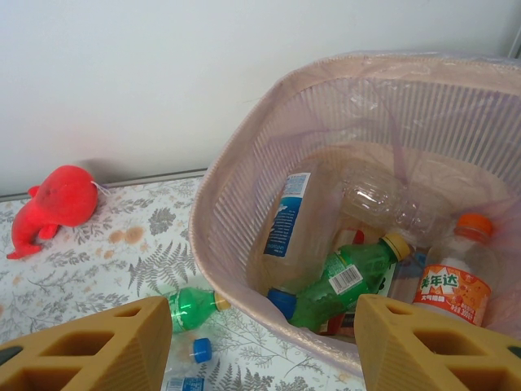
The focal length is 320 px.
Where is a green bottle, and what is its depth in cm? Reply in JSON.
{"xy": [353, 273], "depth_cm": 32.9}
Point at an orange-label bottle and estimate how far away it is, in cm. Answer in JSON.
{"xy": [448, 288], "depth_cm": 28.6}
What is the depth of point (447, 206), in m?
0.362
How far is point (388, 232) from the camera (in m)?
0.375
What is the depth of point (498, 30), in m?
0.462
